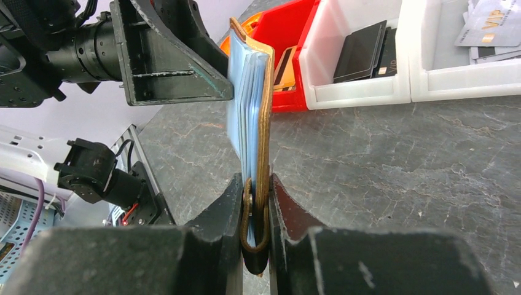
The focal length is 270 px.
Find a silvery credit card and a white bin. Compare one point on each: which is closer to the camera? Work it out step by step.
Silvery credit card: at (491, 29), depth ~ 27.5 cm
White bin: at (344, 15), depth ~ 38.8 cm
Compare the depths: 27.5 < 38.8
Answer: silvery credit card
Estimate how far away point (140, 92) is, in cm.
21.7
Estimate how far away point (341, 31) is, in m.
0.393
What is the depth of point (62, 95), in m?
0.297
